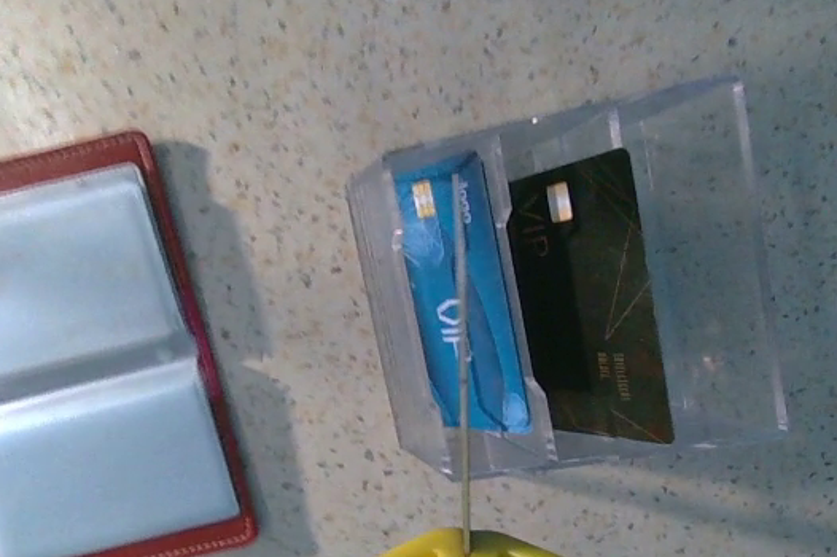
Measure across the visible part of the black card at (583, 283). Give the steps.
True size ~ 8.2 cm
Opposite edges: (564, 166), (608, 435)
Apparent size = sqrt((608 - 564)**2 + (435 - 166)**2) = 273 px
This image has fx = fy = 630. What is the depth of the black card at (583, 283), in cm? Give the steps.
Distance from the camera = focal length * true size / apparent size = 630 * 8.2 / 273 = 18.9 cm
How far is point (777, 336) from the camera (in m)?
0.239
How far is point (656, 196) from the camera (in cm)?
23.1
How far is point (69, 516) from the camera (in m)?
0.230
